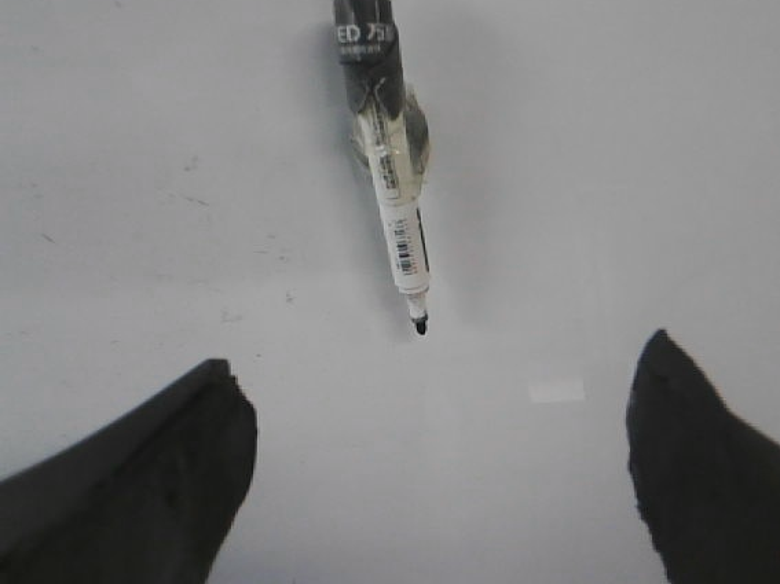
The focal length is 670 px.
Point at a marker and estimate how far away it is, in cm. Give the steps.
Location: (390, 129)
Opposite edges: (363, 164), (428, 153)
Span in the image = sqrt((428 - 363)^2 + (164 - 153)^2) = 66 px
Actual span: about 2.5 cm
Distance from the camera = focal length * actual span / span in the image = 670 * 2.5 / 66 = 25.4 cm
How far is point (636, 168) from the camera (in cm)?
28.1
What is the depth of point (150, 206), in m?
0.259
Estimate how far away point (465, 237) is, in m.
0.283
